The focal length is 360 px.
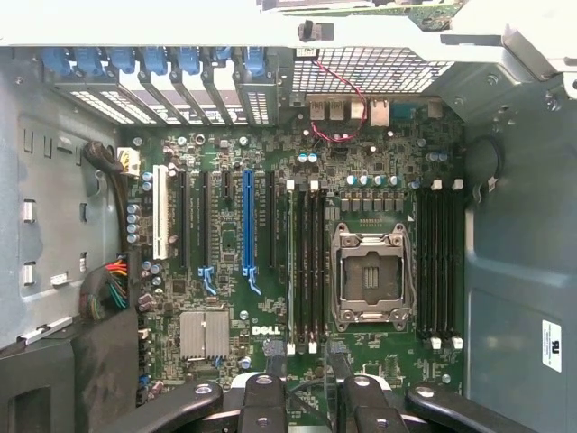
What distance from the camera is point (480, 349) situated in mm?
322

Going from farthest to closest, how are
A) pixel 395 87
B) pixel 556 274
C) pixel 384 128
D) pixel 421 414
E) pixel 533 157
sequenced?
1. pixel 384 128
2. pixel 395 87
3. pixel 533 157
4. pixel 556 274
5. pixel 421 414

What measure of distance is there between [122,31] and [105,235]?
0.184m

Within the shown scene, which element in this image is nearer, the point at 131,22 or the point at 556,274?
the point at 131,22

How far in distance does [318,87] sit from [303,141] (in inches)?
2.38

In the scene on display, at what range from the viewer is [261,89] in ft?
0.794

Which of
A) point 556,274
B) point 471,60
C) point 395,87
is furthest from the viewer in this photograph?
point 395,87

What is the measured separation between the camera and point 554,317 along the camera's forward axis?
23.4 cm

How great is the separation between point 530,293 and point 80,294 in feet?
1.109

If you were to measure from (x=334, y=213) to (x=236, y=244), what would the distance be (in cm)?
10.0

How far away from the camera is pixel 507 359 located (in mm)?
284

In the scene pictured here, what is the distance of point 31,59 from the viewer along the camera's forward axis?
22.0 cm

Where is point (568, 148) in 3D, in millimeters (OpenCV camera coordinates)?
(177, -46, 221)

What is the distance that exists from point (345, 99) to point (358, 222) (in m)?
0.115

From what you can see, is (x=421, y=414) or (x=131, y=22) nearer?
(x=421, y=414)

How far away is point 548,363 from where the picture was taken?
0.239 m

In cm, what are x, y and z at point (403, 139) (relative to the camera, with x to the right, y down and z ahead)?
(11.3, -7.9, 34.6)

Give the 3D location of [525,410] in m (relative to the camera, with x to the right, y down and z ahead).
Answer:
(0.177, 0.142, 0.262)

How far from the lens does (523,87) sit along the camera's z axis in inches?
8.72

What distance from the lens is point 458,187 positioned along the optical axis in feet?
1.080

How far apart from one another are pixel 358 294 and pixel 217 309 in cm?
13.6

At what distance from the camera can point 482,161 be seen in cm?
31.5

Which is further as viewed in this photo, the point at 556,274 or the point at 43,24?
the point at 556,274
